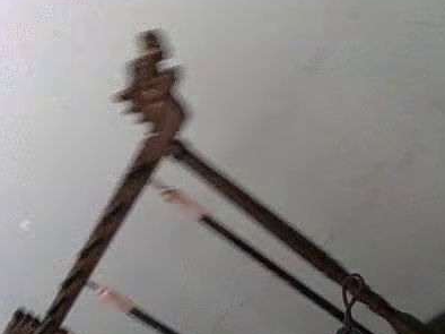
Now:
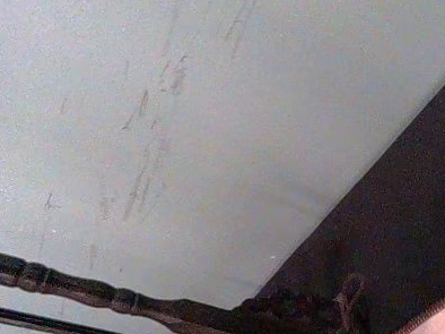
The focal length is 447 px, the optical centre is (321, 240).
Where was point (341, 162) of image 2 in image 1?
out of view
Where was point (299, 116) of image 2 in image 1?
out of view
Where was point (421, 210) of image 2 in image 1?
out of view
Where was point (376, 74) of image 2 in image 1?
out of view
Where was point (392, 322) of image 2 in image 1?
out of view
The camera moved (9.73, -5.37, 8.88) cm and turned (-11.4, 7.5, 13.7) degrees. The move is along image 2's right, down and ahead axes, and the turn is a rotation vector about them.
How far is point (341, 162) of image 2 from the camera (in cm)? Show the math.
Same point in image 1: out of view, so can't triangulate
Depth ~ 37.8 cm
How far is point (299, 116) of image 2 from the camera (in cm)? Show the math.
Same point in image 1: out of view, so can't triangulate
Depth ~ 34.0 cm
